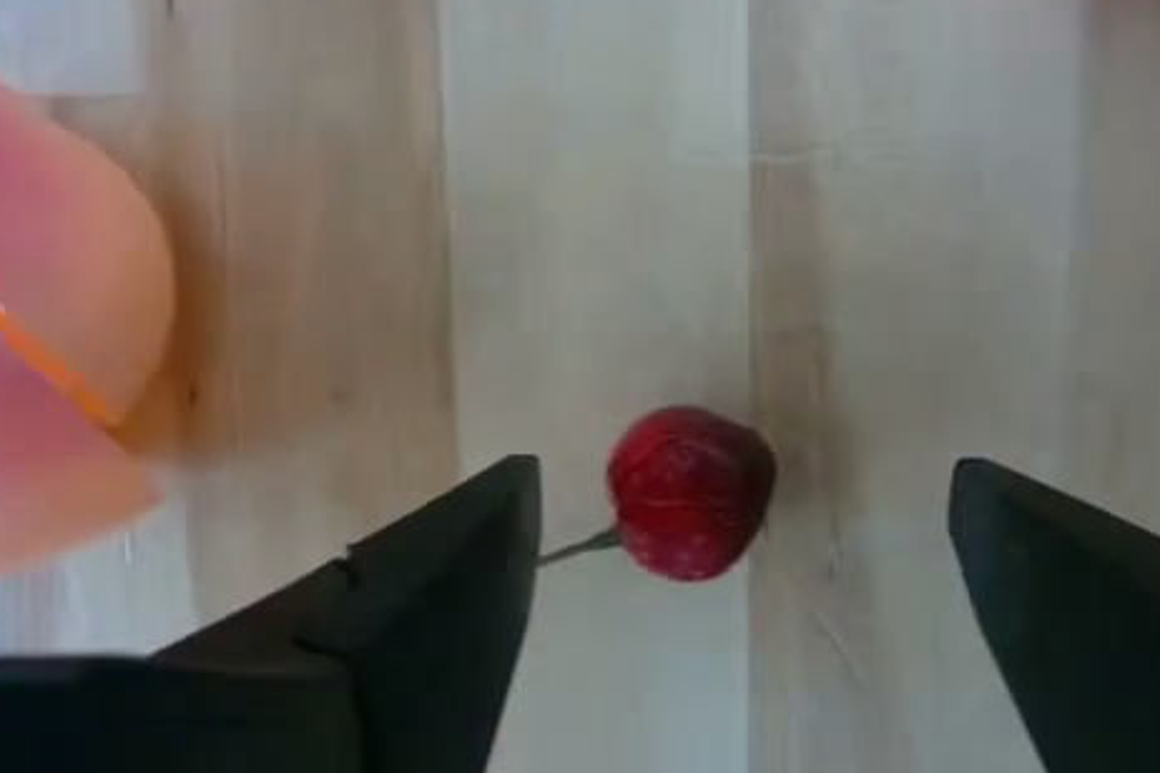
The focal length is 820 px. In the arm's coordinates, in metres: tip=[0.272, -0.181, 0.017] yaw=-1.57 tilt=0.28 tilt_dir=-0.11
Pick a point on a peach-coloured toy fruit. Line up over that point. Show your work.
Peach-coloured toy fruit: at (18, 257)
Spot straight below the gripper: (750, 491)
Error right in the image ≈ -0.081 m
Error up in the image ≈ 0.031 m
Image right, in the arm's axes = (cos(yaw), sin(yaw)) = (cos(-1.57), sin(-1.57)) = (0.001, -1.000)
Image up, in the arm's axes = (-sin(yaw), cos(yaw)) = (1.000, 0.001)
Move = error right * image right + error up * image up = -0.081 * (0.001, -1.000) + 0.031 * (1.000, 0.001) = (0.031, 0.081) m
Goal = tip + move = (0.272, -0.181) + (0.031, 0.081) = (0.303, -0.100) m
Length of the move = sqrt(0.031^2 + 0.081^2) = 0.087 m
Already lined up (within 0.02 m)? 0.087 >= 0.02, so no
